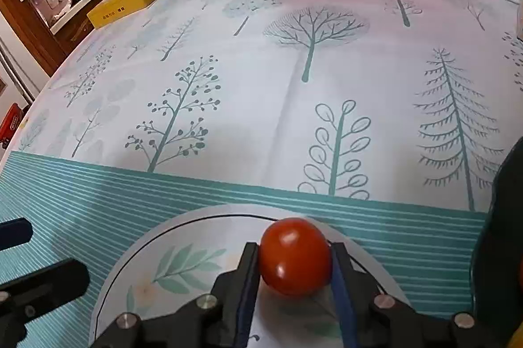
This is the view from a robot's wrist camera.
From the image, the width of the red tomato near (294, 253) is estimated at 29 mm.
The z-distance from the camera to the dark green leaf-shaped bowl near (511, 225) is 98 mm.
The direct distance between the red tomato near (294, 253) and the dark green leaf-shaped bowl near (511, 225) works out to 105 mm.
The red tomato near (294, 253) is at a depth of 105 mm.
